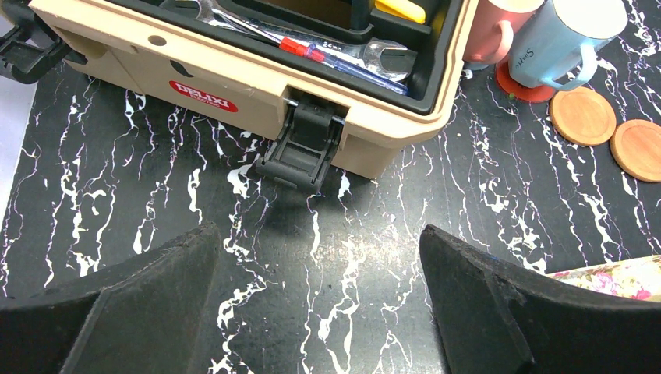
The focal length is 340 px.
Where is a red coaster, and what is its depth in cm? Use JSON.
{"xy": [535, 95], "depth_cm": 46.3}
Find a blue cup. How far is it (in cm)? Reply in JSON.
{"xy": [572, 26], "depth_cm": 35.7}
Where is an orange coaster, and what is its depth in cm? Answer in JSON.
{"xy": [637, 138], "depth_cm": 44.8}
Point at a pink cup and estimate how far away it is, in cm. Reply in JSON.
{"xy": [492, 19], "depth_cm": 38.7}
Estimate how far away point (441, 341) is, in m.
0.362
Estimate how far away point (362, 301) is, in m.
0.370
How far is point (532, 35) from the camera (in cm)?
40.0
